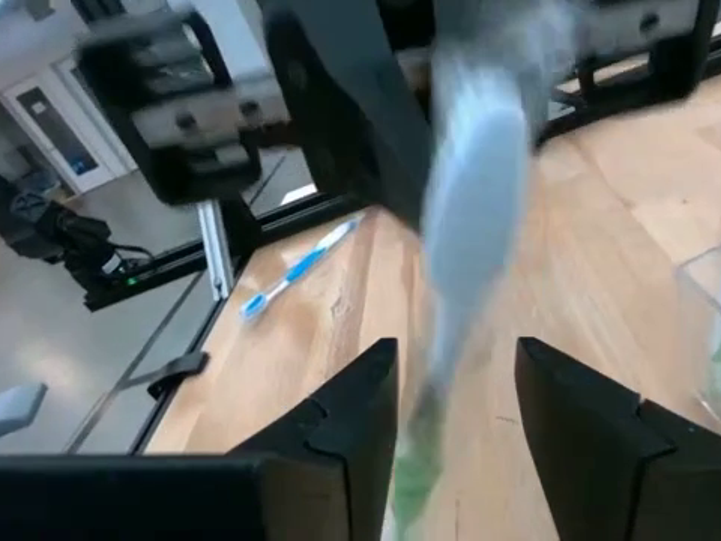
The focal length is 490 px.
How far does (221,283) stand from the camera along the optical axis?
1.938 ft

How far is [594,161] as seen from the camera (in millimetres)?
460

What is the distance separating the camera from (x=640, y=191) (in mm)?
384

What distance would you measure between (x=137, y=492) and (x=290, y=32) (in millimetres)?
114

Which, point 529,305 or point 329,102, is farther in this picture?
point 529,305

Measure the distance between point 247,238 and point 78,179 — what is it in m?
5.102

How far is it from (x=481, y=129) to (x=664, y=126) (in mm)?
487

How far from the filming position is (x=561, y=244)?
37.4 centimetres

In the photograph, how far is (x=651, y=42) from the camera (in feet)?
0.466

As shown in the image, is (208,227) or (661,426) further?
(208,227)

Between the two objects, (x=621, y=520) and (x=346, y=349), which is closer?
(x=621, y=520)

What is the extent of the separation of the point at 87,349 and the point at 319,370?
9.957 ft

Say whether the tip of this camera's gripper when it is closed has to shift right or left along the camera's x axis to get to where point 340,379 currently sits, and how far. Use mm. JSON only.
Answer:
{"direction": "left", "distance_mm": 25}

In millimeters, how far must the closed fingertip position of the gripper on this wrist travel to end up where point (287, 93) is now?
82

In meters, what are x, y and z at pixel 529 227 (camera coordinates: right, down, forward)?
(0.149, -0.038, 0.417)

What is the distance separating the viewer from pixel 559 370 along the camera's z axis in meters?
0.083

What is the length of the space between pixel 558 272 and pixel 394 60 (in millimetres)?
278

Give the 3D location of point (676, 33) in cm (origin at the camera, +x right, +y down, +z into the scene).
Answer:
(9.7, -7.3, 13.9)

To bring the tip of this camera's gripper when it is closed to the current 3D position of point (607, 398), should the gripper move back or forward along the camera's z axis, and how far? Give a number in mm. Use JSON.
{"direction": "back", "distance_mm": 37}

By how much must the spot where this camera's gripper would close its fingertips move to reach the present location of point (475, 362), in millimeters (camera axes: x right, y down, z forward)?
(54, 41, 204)

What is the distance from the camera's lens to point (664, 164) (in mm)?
401

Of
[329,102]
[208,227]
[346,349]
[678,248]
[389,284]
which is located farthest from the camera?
[208,227]

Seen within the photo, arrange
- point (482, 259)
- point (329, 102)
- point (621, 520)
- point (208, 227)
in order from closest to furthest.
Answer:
point (621, 520)
point (482, 259)
point (329, 102)
point (208, 227)

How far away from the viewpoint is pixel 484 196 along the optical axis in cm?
8.0

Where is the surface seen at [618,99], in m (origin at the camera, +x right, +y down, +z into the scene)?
(0.087, -0.058, 0.155)

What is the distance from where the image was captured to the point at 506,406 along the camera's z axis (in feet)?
0.889

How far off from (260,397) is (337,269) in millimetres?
171
